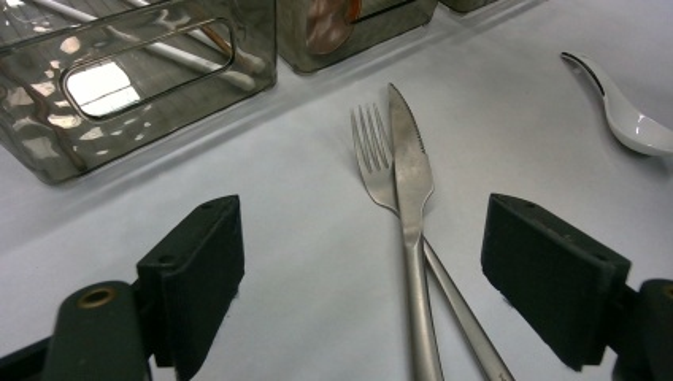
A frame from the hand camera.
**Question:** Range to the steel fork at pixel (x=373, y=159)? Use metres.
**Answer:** 0.22

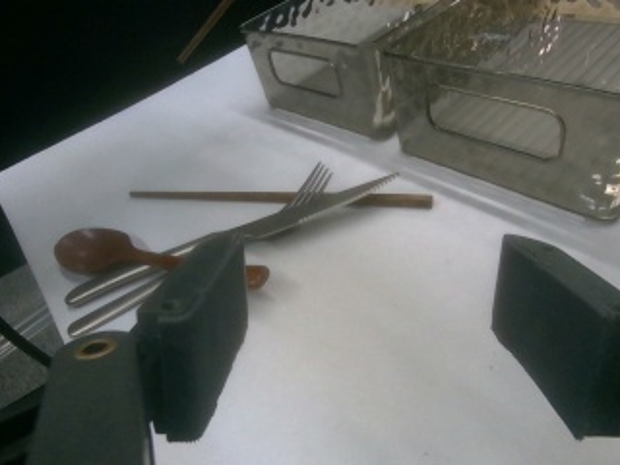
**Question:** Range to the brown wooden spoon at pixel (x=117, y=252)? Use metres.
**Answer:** 0.29

